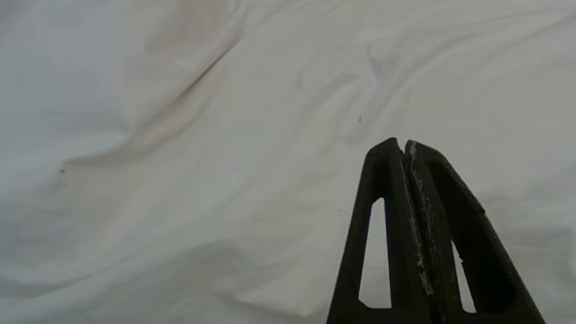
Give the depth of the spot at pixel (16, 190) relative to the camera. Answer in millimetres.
378 millimetres or so.
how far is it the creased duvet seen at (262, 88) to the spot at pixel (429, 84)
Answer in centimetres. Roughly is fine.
About 11 centimetres, straight-line.
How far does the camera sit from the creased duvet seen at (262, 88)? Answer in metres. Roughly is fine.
The creased duvet seen at (262, 88) sits about 0.36 metres away.
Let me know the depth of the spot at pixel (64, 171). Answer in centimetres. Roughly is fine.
Looks like 36 centimetres.
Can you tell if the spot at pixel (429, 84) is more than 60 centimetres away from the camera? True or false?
false
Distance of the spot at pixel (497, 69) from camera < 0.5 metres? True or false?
true
